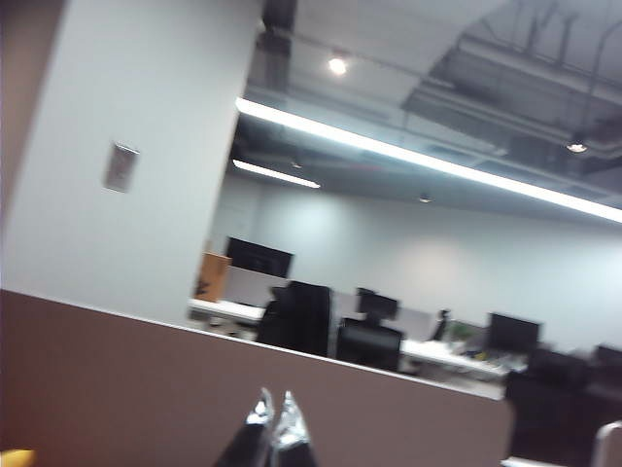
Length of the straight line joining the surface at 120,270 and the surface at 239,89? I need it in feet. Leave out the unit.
3.8

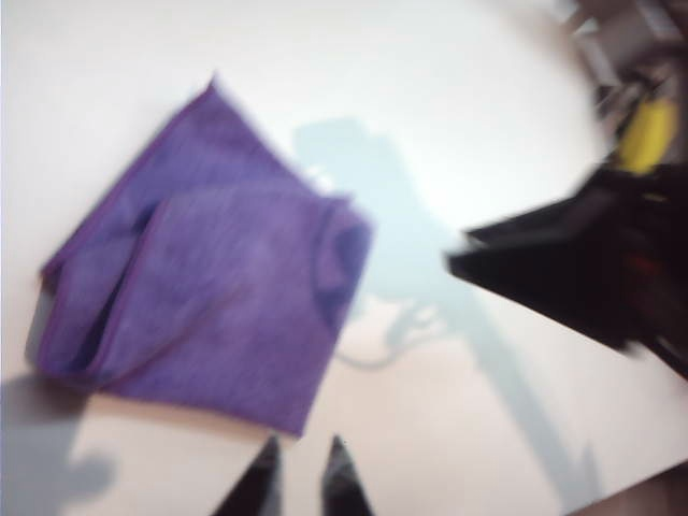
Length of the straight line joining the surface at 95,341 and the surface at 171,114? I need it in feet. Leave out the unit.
0.5

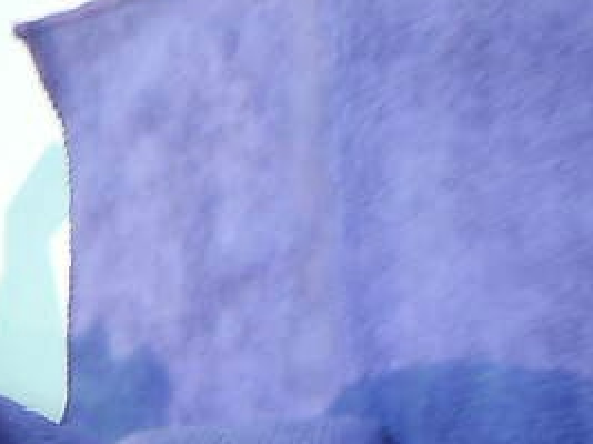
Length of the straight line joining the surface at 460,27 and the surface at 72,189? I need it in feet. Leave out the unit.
0.6

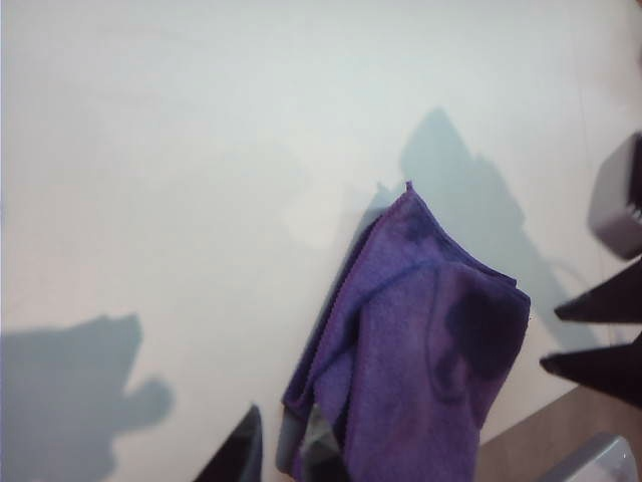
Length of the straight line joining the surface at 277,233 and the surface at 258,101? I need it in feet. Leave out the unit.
0.2

